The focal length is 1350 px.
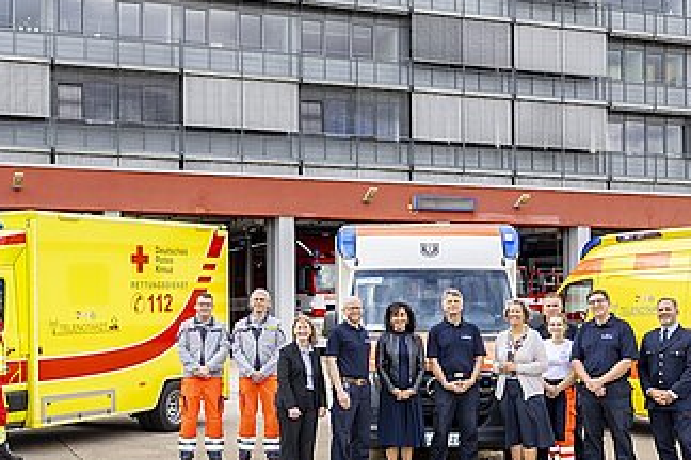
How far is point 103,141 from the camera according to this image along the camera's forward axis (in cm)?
3720

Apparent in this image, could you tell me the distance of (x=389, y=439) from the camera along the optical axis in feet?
42.9

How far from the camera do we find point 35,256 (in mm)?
15605

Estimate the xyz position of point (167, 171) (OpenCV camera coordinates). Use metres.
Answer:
(-4.84, -1.59, 36.57)

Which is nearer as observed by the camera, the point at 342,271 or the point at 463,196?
the point at 342,271

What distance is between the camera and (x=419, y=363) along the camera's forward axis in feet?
43.3

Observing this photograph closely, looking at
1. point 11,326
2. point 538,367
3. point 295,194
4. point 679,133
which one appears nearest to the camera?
point 538,367

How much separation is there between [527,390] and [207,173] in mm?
24745

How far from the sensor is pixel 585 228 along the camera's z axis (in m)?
41.5

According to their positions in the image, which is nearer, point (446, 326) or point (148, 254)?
point (446, 326)

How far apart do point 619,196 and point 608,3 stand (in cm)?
677

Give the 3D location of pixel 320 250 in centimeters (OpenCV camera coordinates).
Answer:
(-73, 60, 4014)

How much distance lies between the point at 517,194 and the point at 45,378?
26490mm

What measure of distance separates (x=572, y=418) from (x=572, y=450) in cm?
34

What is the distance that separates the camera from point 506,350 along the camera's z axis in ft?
43.5

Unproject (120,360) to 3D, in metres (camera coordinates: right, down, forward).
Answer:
(-2.79, 1.62, 16.77)

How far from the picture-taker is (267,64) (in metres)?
39.2

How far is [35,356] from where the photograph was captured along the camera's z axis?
50.6ft

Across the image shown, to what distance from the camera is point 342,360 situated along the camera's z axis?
42.7 ft

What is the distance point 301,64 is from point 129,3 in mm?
5396

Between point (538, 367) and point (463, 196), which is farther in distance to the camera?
point (463, 196)

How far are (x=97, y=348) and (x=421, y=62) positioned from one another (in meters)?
26.0

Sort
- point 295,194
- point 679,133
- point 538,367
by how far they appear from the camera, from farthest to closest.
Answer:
1. point 679,133
2. point 295,194
3. point 538,367
